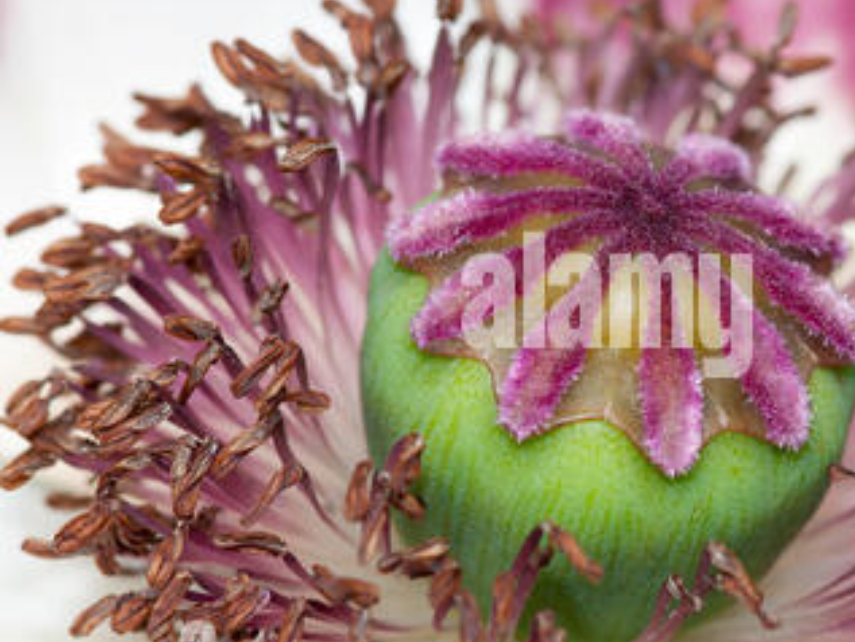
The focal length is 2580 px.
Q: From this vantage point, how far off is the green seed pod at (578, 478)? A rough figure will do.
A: About 0.09 m.
